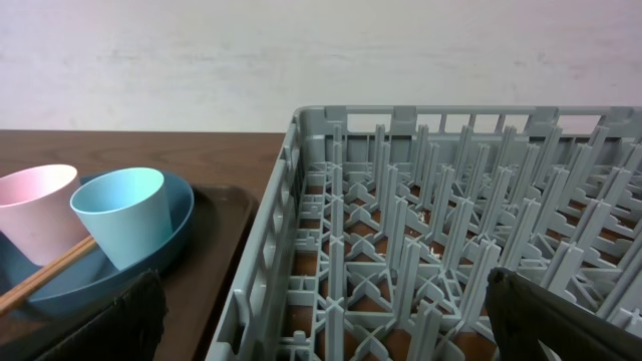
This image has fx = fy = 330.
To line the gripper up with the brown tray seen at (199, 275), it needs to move 12.0 centimeters left.
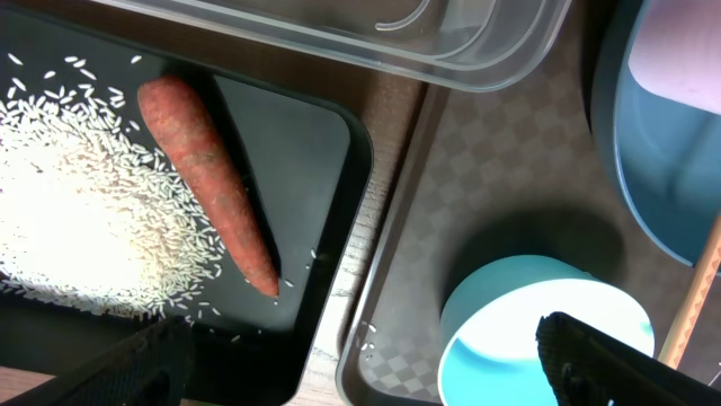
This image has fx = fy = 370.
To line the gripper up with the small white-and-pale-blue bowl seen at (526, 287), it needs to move 8.2 centimeters right.
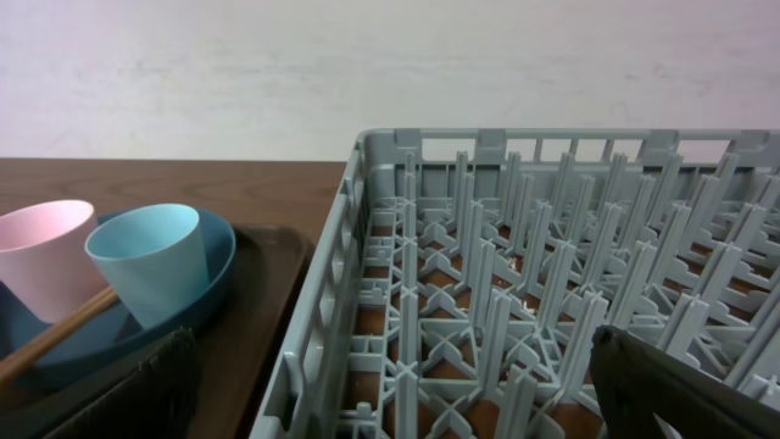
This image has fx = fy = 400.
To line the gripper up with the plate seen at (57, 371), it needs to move 20.5 centimeters left.
